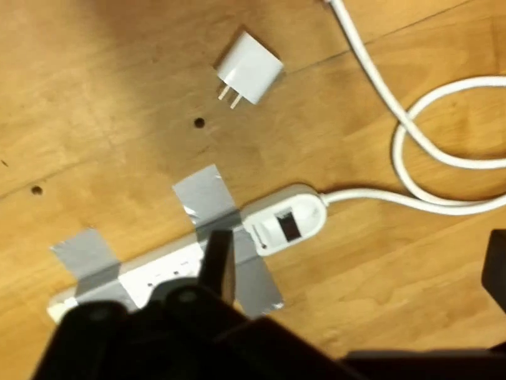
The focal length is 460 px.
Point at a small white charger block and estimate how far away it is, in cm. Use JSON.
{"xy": [248, 70], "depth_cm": 37.9}
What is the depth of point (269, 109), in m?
0.421
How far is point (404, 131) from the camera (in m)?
0.448
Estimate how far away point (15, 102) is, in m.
0.379
